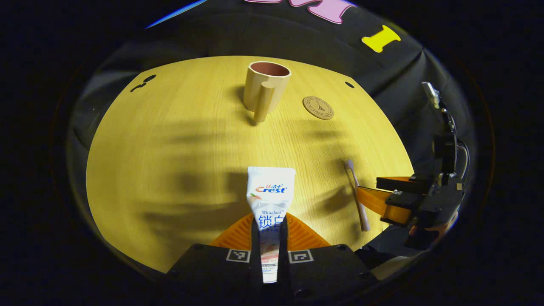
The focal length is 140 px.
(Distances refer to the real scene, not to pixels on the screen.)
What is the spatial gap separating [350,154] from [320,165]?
10.1 cm

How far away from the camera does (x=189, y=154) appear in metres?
0.199

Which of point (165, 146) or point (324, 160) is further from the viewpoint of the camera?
point (324, 160)

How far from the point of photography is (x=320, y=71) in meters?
0.457

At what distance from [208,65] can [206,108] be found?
0.254 metres

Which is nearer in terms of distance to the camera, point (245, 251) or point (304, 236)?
point (245, 251)

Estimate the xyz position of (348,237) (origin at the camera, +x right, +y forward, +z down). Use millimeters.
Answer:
(156, 194, 184)

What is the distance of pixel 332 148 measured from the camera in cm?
27.5

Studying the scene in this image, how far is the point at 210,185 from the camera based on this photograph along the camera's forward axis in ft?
0.617

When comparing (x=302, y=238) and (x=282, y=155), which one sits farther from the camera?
(x=282, y=155)

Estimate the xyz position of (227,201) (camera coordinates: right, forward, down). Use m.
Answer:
(-0.066, 0.185, 0.076)

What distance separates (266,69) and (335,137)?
228 mm

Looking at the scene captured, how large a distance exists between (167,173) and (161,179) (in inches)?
0.64

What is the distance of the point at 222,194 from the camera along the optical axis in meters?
0.187

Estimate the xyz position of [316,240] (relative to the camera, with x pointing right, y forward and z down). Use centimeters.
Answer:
(3.5, 8.1, 7.2)

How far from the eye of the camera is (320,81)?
0.405 meters

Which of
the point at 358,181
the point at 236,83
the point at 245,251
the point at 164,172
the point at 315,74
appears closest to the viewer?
the point at 245,251

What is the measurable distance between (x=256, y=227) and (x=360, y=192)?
0.674 ft

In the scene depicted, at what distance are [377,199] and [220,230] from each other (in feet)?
0.806

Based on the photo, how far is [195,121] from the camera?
0.745 feet

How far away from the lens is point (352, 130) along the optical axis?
32.4cm

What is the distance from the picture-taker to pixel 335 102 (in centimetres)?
36.2

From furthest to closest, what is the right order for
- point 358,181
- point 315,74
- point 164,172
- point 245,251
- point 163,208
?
point 315,74, point 358,181, point 164,172, point 163,208, point 245,251
